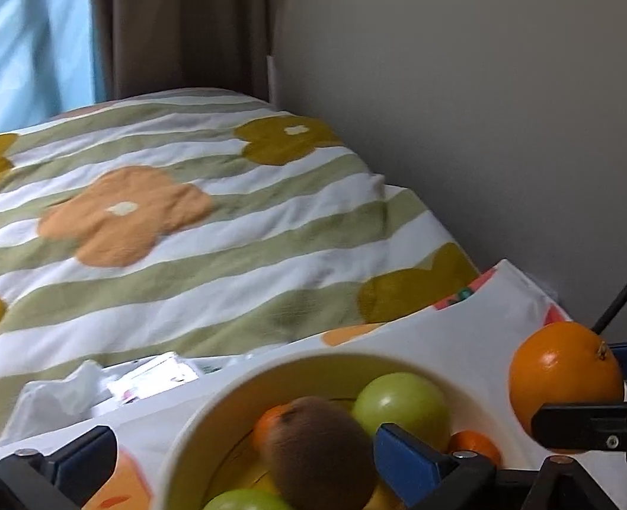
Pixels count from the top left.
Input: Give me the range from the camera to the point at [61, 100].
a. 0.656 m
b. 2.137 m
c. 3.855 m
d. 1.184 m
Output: d
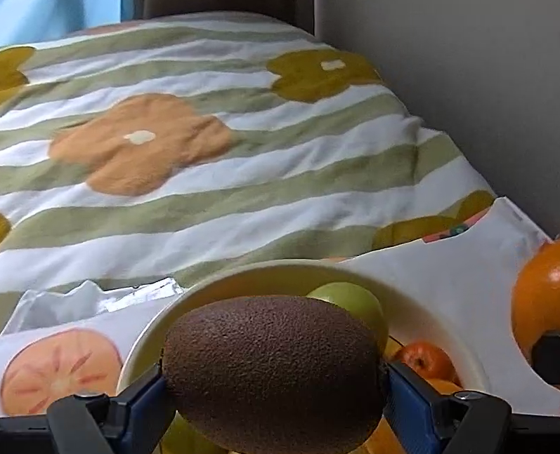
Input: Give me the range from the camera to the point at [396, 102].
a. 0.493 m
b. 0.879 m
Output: b
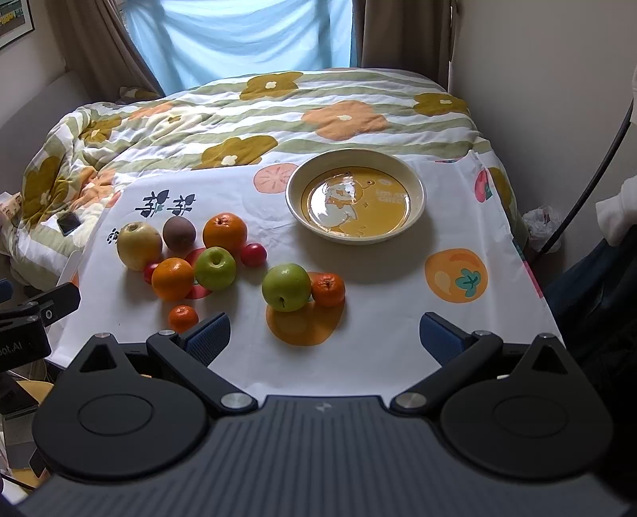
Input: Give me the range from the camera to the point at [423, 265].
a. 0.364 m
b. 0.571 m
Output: a
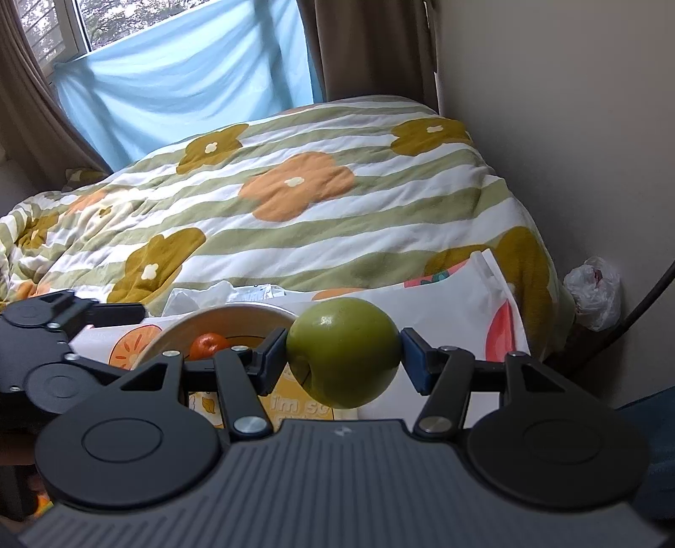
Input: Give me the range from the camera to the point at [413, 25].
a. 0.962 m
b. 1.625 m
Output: a
